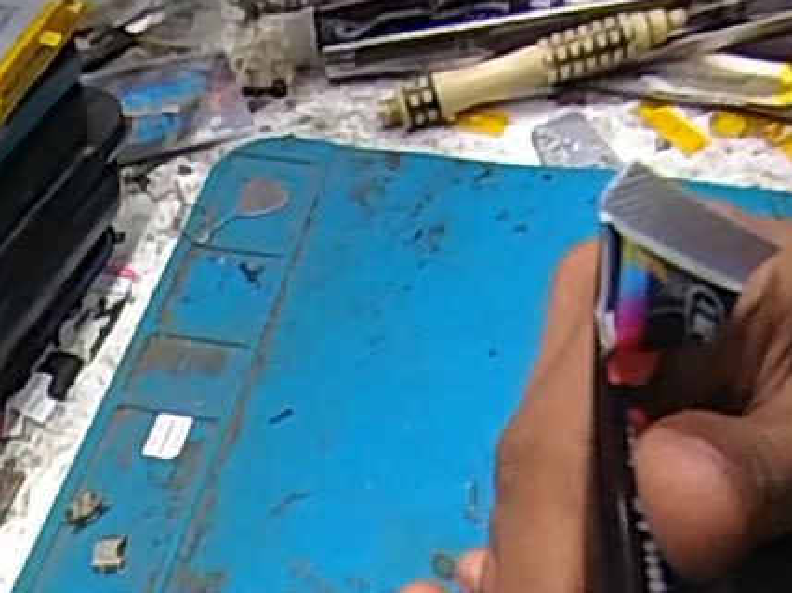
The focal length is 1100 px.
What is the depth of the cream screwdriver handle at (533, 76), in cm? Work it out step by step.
Edges: (381, 120), (689, 19)
True size ≈ 9.7 cm
Size in pixels = sqrt((689 - 381)^2 + (120 - 19)^2) = 324 px
Distance = focal length * true size / size in pixels = 1100 * 9.7 / 324 = 32.9 cm
